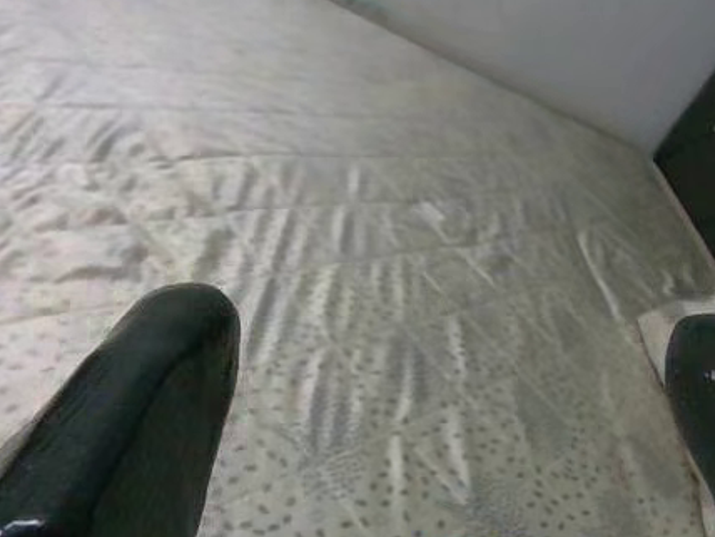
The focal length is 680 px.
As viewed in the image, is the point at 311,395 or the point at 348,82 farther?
the point at 348,82

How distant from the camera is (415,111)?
116.9 cm

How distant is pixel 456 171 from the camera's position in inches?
41.65

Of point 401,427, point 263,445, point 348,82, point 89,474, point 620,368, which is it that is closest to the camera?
point 89,474

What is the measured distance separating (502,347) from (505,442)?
14.1 centimetres

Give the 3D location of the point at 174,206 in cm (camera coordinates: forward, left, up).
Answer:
(70.8, 18.3, 6.2)

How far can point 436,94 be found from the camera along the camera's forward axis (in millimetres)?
1282

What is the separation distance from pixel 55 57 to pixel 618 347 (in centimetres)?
78.0

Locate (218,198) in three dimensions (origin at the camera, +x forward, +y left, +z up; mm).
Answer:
(748, 147, 75)

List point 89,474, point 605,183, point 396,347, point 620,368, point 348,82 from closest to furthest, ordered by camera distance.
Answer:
1. point 89,474
2. point 396,347
3. point 620,368
4. point 348,82
5. point 605,183

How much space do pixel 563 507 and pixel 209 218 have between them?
17.73 inches

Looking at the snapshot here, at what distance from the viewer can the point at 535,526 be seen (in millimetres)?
575

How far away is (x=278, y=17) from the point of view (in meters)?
1.231

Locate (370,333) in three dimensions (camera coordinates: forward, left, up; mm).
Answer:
(679, -15, -66)

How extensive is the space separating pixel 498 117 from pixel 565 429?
77.9cm

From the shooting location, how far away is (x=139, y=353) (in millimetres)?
78

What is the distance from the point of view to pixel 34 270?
0.576 metres

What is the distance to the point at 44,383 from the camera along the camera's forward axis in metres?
0.500

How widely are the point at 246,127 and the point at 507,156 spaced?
1.668 ft

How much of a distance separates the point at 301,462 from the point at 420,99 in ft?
2.762

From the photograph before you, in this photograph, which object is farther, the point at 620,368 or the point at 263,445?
the point at 620,368

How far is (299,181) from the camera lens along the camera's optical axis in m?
0.843

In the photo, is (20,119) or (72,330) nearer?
(72,330)
